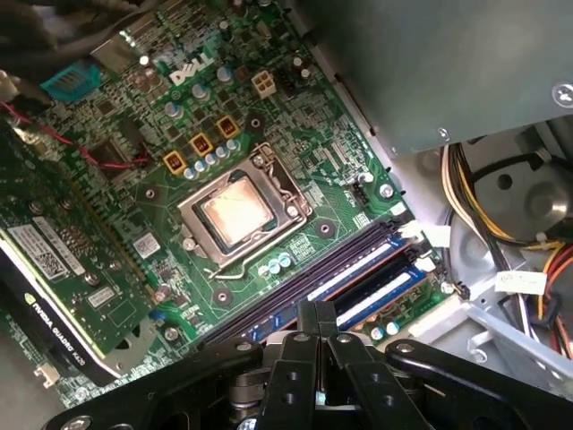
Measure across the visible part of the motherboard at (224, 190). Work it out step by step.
Real size ≈ 17.9 cm
Opposite edges: (25, 267), (363, 137)
Apparent size = √((363 − 25)² + (267 − 137)²) = 362 px
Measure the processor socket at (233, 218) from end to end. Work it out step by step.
Real size ≈ 6.7 cm
Opposite edges: (197, 244), (291, 178)
Apparent size = √((291 − 197)² + (244 − 178)²) = 115 px
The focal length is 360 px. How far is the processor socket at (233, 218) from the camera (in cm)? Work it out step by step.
Distance from the camera = focal length × real size ÷ apparent size = 360 × 6.7 ÷ 115 = 21.0 cm
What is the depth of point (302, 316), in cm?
15.2
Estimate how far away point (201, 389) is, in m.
0.097
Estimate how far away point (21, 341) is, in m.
0.214
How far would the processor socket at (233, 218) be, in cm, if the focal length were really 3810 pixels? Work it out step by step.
Distance from the camera = focal length × real size ÷ apparent size = 3810 × 6.7 ÷ 115 = 222.0 cm
